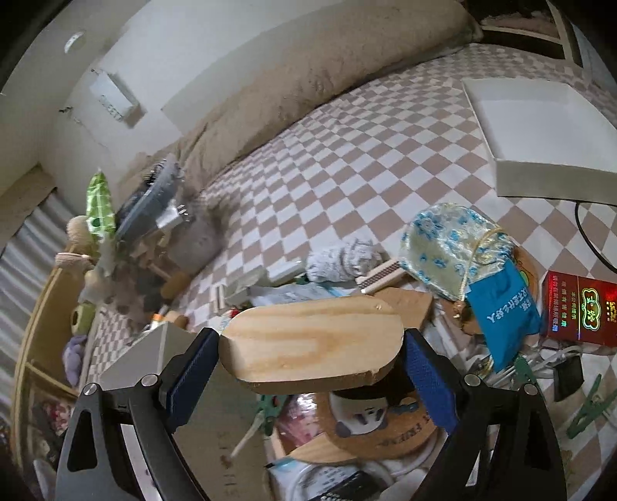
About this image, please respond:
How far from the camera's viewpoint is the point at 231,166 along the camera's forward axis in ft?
2.526

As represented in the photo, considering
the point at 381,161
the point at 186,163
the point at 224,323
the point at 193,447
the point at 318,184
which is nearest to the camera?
the point at 193,447

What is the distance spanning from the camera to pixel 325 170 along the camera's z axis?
41.9 cm

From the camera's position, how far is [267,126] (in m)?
0.690

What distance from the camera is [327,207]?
355 millimetres

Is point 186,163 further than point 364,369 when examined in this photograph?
Yes

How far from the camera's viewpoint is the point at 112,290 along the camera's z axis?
39.0 centimetres

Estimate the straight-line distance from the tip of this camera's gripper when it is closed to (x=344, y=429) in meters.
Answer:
0.079

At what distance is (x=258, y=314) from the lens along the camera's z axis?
4.69 inches

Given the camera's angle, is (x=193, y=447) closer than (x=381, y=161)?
Yes

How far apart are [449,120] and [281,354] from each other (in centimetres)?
45.4

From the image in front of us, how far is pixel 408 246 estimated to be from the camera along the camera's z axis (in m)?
0.200

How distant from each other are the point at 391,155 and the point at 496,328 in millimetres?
314

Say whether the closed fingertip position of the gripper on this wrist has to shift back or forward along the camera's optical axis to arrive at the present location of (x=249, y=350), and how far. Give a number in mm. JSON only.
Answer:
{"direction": "back", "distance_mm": 25}

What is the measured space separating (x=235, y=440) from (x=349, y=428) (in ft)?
0.356

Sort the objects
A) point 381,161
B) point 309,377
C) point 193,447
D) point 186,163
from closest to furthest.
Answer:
point 309,377 → point 193,447 → point 381,161 → point 186,163

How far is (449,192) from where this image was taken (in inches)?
9.66

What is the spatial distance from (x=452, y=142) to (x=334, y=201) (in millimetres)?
216

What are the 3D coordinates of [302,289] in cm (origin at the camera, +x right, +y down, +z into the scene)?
(-0.8, 2.5, 24.5)

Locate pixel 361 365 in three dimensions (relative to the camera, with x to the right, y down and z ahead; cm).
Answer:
(2.2, 4.3, 9.4)

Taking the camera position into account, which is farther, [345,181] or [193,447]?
[345,181]

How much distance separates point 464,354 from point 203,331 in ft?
0.603

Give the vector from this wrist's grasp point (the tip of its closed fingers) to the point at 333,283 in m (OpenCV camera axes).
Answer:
(0.024, -0.017, 0.131)

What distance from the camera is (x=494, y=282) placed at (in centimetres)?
13.2

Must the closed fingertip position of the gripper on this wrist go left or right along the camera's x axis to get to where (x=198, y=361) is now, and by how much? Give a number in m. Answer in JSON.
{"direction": "left", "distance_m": 0.047}

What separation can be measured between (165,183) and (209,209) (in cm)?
28.0

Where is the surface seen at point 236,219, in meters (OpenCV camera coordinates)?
(-0.162, -0.101, 0.498)
